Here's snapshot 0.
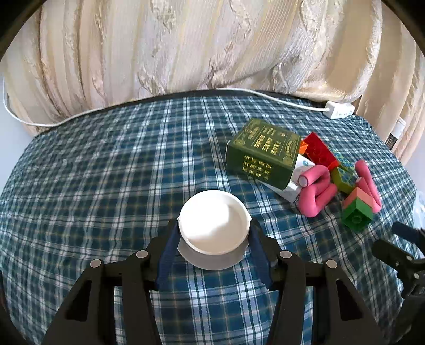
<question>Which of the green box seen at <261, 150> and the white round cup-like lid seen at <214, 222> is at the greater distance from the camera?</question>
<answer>The green box.</answer>
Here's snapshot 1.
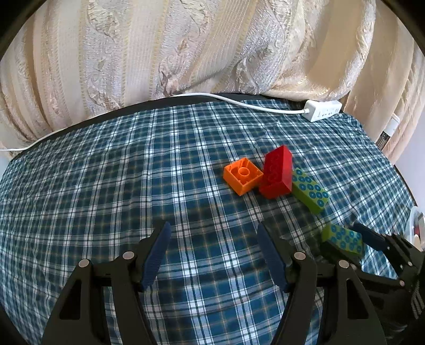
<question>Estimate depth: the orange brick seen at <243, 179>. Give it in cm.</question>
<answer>About 17.4 cm.</answer>
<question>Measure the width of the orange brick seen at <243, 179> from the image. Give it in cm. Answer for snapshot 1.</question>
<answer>About 3.7 cm.</answer>
